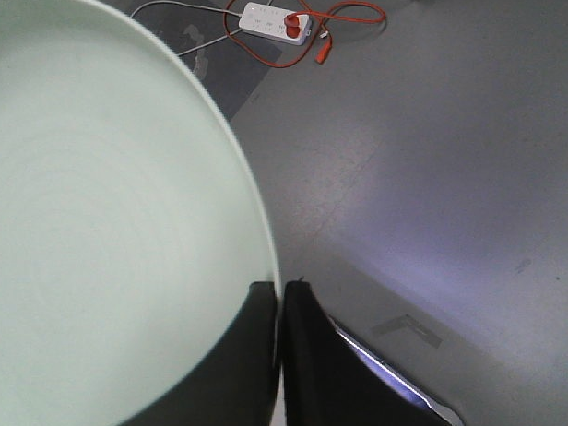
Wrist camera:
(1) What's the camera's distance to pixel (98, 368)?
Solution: ~154 millimetres.
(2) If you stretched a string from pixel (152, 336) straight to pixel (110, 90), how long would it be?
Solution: ~80 millimetres.
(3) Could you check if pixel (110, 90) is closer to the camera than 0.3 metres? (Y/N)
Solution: Y.
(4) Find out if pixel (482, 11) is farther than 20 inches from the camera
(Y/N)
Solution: Y.
